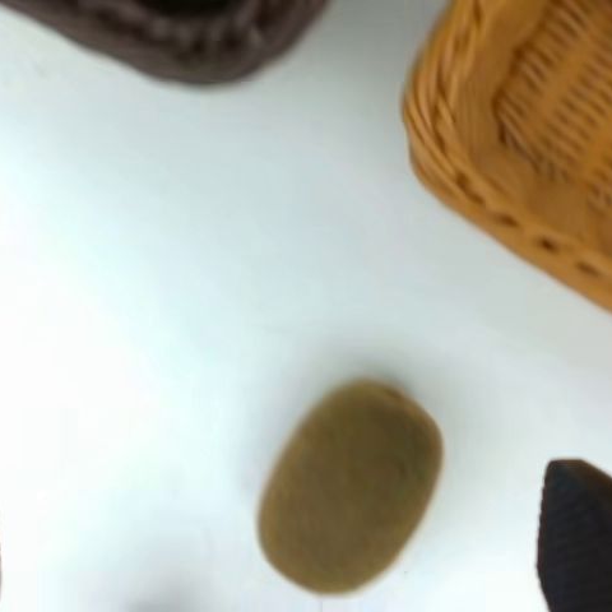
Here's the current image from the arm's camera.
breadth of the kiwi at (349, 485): 5.6 cm
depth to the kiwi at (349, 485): 27.8 cm
